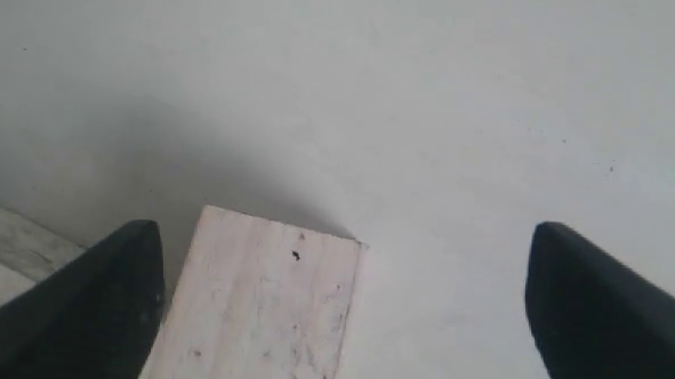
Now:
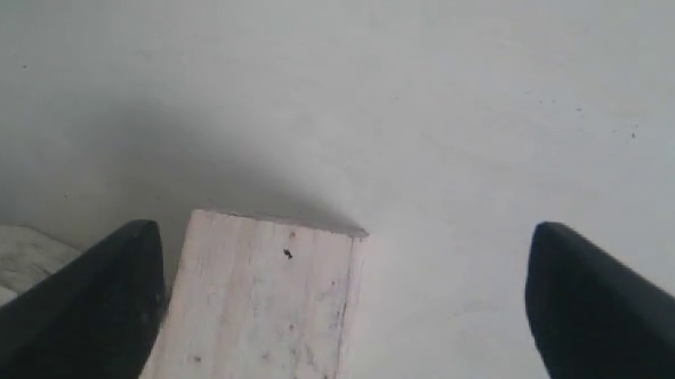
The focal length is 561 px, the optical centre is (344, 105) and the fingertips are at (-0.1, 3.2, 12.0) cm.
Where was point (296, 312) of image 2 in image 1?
[300, 312]
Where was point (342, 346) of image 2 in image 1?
[342, 349]
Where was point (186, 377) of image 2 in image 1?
[186, 371]
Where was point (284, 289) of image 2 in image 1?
[290, 289]
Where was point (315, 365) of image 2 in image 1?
[315, 366]
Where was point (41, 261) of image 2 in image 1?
[35, 247]
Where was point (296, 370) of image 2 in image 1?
[296, 369]
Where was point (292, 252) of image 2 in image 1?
[300, 254]
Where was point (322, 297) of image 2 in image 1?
[326, 300]
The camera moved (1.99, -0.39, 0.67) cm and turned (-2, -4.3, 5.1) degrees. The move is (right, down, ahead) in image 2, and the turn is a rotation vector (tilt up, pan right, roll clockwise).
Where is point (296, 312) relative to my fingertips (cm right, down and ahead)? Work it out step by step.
Match in image 1: (300, 312)
Lens distortion: small
With the camera's turn undone = (300, 312) rotated by (2, 4.3, -5.1) degrees = (360, 291)
Disparity in x = 360 - 296 = 64 px
Pixels from centre = 360 - 344 = 16 px
Depth = (focal length · move right - pixels from centre · move ahead) / disparity = (561 · 1.99 - 16 · 0.67) / 64 = (1116.39 - 10.72) / 64 = 1105.67 / 64 = 17.3 cm
Right of the camera = (x - centre x) · depth / focal length = (296 - 344) · 17.3 / 561 = -1.5 cm
Down from the camera = (y - centre y) · depth / focal length = (312 - 105) · 17.3 / 561 = 6.4 cm
Offset = (right, down, depth) - fingertips = (-1.5, 6.4, 17.3) - (-0.1, 3.2, 12.0) = (-1.4, 3.2, 5.3) cm
If I closed now, would that point be between the fingertips? no
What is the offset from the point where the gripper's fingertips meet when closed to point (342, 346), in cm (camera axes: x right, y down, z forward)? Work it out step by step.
Match in image 1: (342, 349)
Lens distortion: small
With the camera's turn undone = (342, 349) rotated by (2, 4.3, -5.1) degrees = (404, 324)
Disparity in x = 404 - 342 = 62 px
Pixels from centre = 404 - 344 = 60 px
Depth = (focal length · move right - pixels from centre · move ahead) / disparity = (561 · 1.99 - 60 · 0.67) / 62 = (1116.39 - 40.2) / 62 = 1076.19 / 62 = 17.4 cm
Right of the camera = (x - centre x) · depth / focal length = (342 - 344) · 17.4 / 561 = -0.1 cm
Down from the camera = (y - centre y) · depth / focal length = (346 - 105) · 17.4 / 561 = 7.5 cm
Offset = (right, down, depth) - fingertips = (-0.1, 7.5, 17.4) - (-0.1, 3.2, 12.0) = (0.0, 4.3, 5.4) cm
If I closed now, would that point be between the fingertips? no
